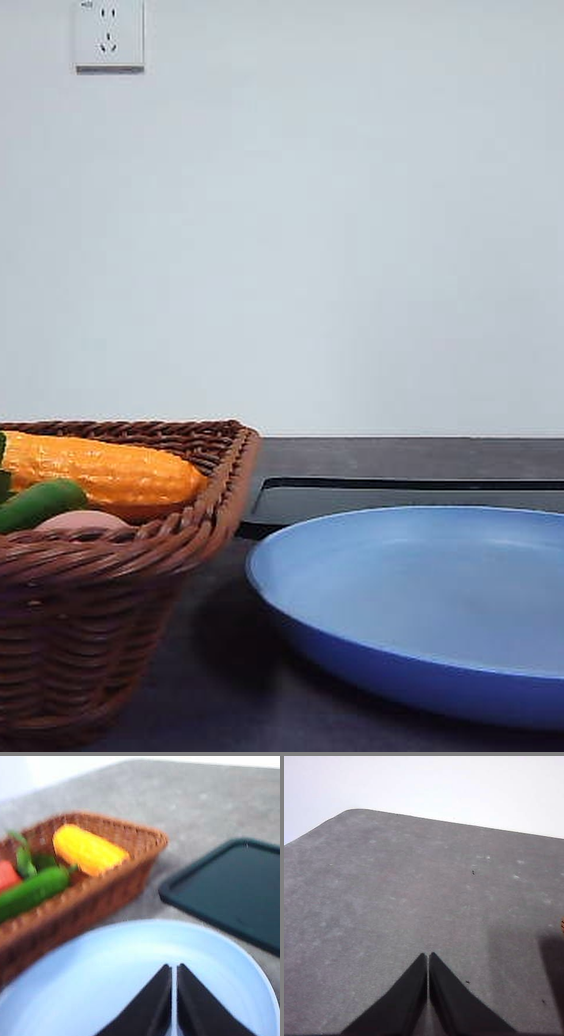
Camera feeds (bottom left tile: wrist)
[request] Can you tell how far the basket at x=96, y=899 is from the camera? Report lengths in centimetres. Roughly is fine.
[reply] 34
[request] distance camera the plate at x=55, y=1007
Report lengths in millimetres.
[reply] 283
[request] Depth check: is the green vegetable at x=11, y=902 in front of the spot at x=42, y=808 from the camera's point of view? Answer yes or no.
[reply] yes
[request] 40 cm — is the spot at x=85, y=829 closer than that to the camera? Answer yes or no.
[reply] no
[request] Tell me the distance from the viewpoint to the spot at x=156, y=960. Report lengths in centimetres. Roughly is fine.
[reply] 31
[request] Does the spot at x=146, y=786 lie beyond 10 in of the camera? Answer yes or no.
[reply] yes
